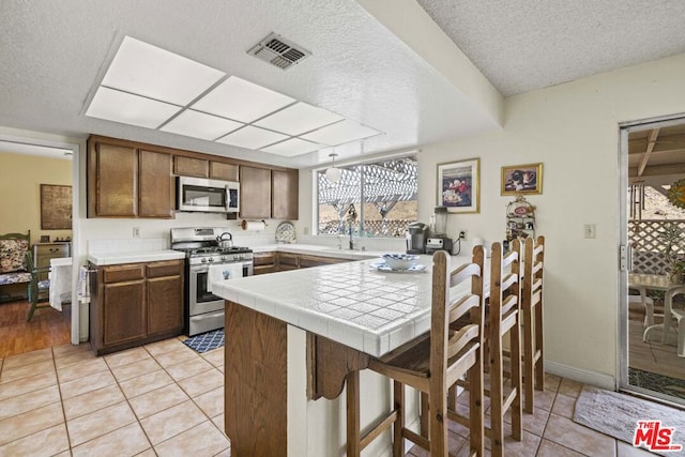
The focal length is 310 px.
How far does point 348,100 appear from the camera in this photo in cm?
221

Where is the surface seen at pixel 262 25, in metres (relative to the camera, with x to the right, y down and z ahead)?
(-0.35, -0.89, 1.38)

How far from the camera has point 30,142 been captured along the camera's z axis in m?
2.99

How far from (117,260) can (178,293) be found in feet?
2.24

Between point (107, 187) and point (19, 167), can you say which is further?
point (19, 167)

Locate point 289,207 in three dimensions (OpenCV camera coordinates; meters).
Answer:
(-0.83, -0.33, 4.93)

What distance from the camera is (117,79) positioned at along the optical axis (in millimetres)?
1926

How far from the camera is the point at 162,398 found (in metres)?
2.21

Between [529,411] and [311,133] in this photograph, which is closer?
[529,411]

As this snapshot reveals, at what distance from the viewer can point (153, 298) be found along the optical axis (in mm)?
3232

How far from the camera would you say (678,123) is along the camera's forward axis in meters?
2.16

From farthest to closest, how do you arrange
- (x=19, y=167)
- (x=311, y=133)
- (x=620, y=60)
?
(x=19, y=167)
(x=311, y=133)
(x=620, y=60)

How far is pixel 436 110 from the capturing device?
238 centimetres

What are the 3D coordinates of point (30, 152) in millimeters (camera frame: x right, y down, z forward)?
(-4912, -1197, 4957)

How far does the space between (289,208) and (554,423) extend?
398 centimetres

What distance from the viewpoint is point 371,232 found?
414 cm

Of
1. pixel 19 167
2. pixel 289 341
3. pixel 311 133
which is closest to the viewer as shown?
pixel 289 341

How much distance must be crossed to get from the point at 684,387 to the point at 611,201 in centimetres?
135

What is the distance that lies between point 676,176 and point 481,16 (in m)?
1.79

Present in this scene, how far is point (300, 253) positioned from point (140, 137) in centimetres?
214

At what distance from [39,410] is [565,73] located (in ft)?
14.3

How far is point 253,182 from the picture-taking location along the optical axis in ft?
14.5

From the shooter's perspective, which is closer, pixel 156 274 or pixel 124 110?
pixel 124 110
